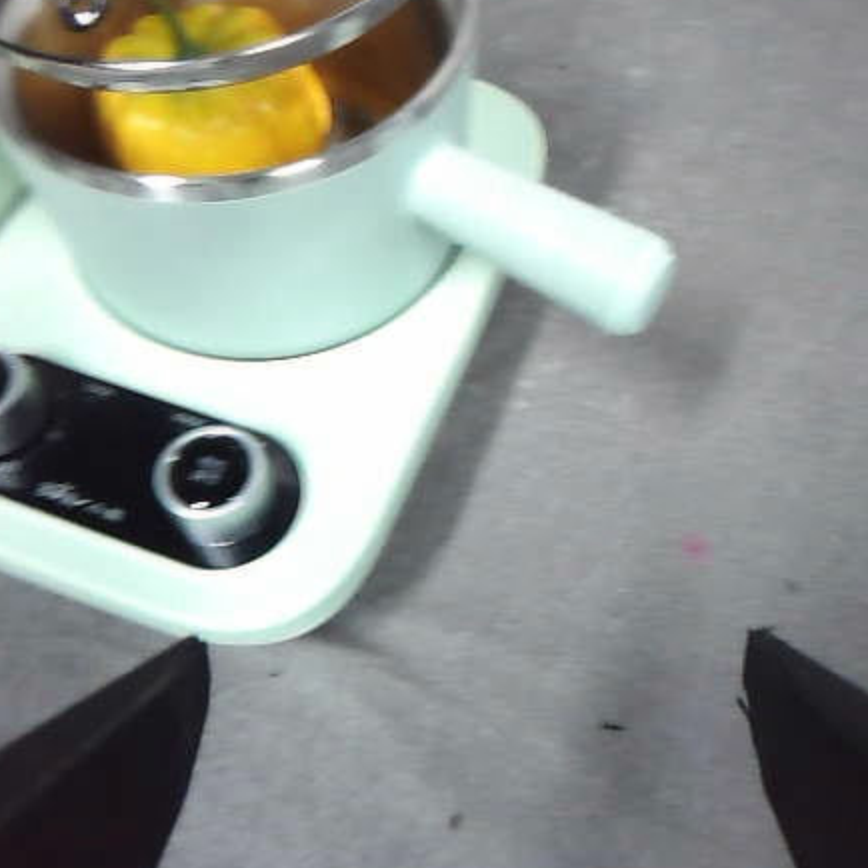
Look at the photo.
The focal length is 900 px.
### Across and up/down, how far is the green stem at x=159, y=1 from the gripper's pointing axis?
left 11.6 centimeters; up 10.4 centimeters

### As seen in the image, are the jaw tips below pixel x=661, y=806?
no

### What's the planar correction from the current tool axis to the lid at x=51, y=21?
left 14.4 centimeters; up 9.6 centimeters

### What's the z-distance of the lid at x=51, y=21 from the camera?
approx. 30.7 centimeters

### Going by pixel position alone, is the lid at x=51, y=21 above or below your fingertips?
above

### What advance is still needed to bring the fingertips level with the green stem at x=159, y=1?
approx. 26.4 centimeters

